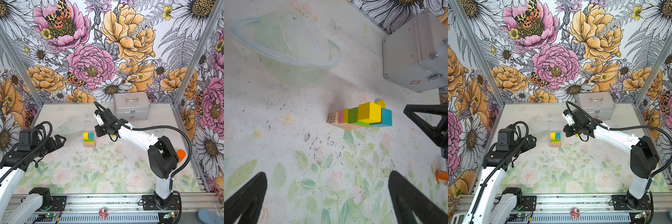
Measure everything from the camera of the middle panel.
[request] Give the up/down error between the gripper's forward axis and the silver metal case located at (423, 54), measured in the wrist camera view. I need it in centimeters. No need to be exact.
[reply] 5 up
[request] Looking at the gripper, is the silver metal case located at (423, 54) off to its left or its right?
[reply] right
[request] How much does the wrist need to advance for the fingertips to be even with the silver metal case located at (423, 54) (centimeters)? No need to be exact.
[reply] 33
